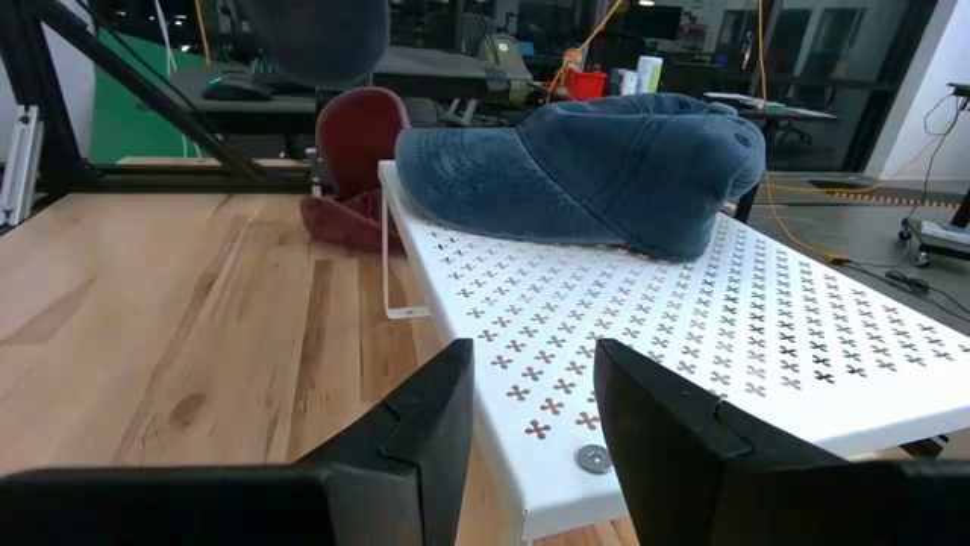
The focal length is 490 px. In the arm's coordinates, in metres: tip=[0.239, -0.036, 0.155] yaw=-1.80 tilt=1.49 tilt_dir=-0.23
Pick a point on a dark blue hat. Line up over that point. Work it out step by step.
Dark blue hat: pixel (617, 172)
Spot straight below the gripper: (526, 465)
Error right in the image ≈ 0.053 m
Error up in the image ≈ 0.160 m
Image right, in the arm's axes = (cos(yaw), sin(yaw)) = (cos(-1.80), sin(-1.80)) = (-0.227, -0.974)
Image up, in the arm's axes = (-sin(yaw), cos(yaw)) = (0.974, -0.227)
Move = error right × image right + error up × image up = 0.053 × (-0.227, -0.974) + 0.160 × (0.974, -0.227) = (0.144, -0.088) m
Target = tip + move = (0.239, -0.036) + (0.144, -0.088) = (0.383, -0.124) m
Distance to move = √(0.144² + (-0.088)²) = 0.169 m
Lined up before moving (within 0.02 m)? 0.169 ≥ 0.02, so no
